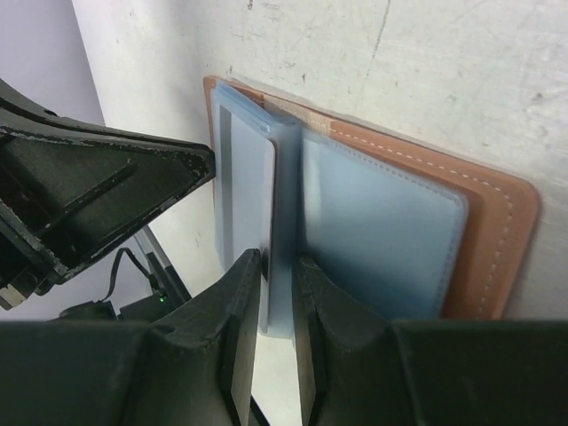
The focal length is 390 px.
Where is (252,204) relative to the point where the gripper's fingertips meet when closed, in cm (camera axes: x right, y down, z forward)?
(-0.9, -2.1, 0.5)

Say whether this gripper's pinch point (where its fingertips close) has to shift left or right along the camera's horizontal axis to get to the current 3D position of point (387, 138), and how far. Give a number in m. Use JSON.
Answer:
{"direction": "right", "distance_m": 0.030}

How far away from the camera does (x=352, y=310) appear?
3.42 inches

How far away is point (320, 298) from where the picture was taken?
0.095 m

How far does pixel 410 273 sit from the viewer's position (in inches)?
4.04

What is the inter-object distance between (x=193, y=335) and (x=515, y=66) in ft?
0.250

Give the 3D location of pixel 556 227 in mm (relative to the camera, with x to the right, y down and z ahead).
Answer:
(51, 3, 72)

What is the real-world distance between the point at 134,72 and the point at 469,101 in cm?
30.5

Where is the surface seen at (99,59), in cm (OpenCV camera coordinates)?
(-21.6, -18.0, 44.8)

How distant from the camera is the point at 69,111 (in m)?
0.583

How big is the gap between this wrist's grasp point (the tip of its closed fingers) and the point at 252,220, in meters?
0.019

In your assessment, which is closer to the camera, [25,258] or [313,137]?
[313,137]

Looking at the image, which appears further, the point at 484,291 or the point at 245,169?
the point at 245,169

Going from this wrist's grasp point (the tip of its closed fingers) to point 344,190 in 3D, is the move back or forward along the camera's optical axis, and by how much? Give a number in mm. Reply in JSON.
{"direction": "back", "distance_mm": 32}

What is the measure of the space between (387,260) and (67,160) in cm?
13.9

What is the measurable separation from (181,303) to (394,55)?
0.434 metres

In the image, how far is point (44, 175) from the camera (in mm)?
164

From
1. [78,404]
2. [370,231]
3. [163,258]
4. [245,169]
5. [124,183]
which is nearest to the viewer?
[78,404]

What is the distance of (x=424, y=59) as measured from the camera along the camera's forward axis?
0.085 meters

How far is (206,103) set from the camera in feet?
0.657

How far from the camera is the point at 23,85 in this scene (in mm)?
538

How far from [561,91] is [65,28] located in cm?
63.4

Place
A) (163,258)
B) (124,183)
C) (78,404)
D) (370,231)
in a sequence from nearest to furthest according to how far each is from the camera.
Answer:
(78,404), (370,231), (124,183), (163,258)

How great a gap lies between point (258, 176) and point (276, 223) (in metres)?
0.019

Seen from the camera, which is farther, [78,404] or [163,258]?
[163,258]

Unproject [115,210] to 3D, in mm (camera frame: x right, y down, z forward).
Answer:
(-77, -1, 176)

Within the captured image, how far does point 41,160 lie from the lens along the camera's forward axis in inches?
6.38
